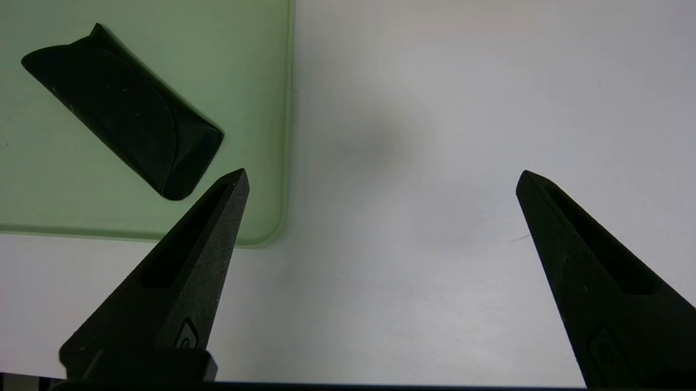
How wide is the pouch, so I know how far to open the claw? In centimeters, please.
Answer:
7.1
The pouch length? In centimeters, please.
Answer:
16.3
